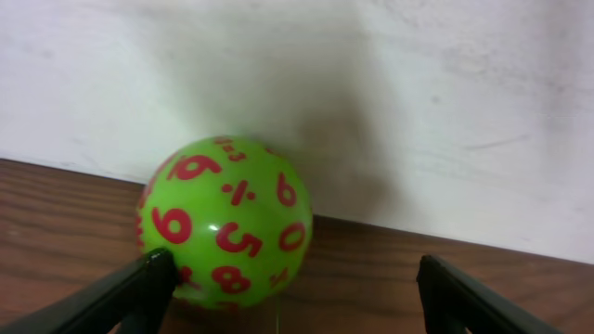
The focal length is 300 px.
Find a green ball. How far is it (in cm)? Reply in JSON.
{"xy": [225, 209], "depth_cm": 9.2}
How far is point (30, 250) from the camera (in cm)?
13.9
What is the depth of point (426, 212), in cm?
19.3
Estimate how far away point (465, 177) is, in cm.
16.1
